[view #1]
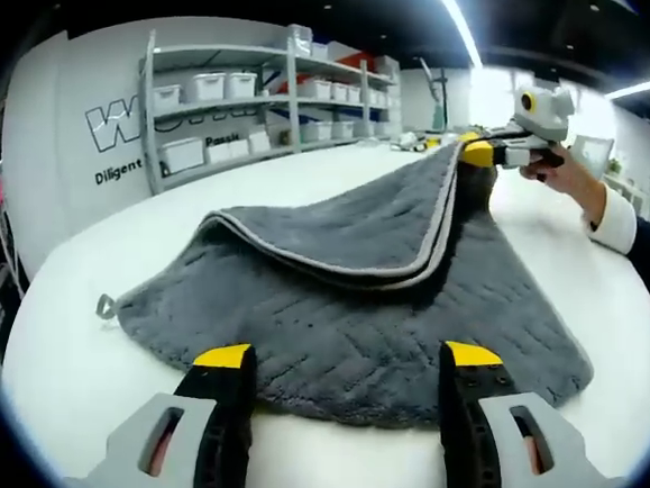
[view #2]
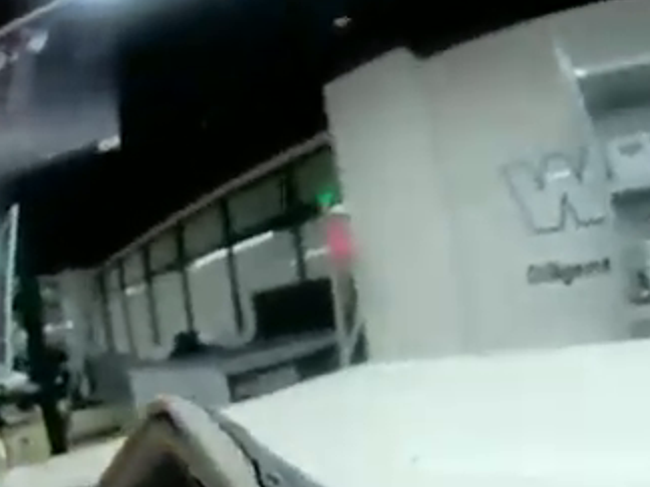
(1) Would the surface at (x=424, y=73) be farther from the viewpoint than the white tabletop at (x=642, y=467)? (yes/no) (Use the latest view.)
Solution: Yes.
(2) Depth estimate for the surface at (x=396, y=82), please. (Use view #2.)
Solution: About 2.77 m.
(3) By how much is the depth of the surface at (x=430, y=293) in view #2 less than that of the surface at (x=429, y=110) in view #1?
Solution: 2.16 m.
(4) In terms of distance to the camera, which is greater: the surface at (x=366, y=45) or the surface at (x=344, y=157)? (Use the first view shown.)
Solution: The surface at (x=366, y=45).
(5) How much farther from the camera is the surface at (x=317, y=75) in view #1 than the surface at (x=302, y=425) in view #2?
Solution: 2.39 m.
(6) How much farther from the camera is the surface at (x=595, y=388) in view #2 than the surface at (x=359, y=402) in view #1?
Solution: 0.37 m.
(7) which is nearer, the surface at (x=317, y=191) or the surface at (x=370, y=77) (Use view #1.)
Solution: The surface at (x=317, y=191).
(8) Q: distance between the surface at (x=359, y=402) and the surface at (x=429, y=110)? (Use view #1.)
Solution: About 6.22 m.
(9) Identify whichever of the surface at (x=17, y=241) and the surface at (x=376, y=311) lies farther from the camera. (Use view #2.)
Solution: The surface at (x=376, y=311).
